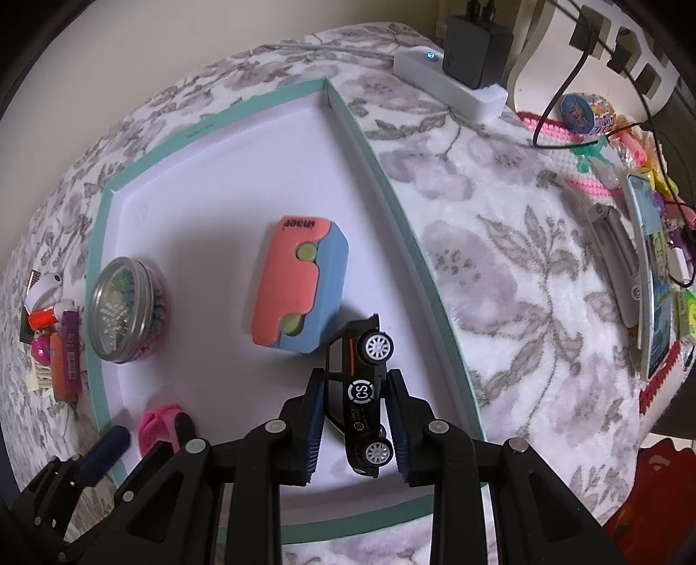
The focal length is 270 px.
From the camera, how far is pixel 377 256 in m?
0.151

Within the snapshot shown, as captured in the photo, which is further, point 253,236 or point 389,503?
point 253,236

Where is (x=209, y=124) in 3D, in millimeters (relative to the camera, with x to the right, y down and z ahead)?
(-120, -154, 163)

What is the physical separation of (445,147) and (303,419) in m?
0.203

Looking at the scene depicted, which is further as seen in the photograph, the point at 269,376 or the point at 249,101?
the point at 249,101

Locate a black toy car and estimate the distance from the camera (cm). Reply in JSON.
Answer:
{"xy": [363, 391], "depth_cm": 10.4}

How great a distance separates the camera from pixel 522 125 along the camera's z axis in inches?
7.07

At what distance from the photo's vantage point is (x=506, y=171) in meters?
0.165

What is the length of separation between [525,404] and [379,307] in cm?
10.7

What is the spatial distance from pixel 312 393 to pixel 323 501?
0.266 ft

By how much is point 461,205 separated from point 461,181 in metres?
0.022

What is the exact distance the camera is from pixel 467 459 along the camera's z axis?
0.060 metres

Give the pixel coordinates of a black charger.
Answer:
[475,52]

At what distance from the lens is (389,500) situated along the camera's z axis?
115 millimetres

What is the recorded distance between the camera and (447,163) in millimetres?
168

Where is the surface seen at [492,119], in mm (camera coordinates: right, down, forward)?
(131, -175, 180)

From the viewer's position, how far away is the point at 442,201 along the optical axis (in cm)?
16.0

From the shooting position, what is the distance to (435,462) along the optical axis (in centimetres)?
6.6

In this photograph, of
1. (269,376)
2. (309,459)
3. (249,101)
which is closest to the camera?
(309,459)

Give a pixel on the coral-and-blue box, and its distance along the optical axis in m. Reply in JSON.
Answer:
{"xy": [300, 286], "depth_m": 0.127}
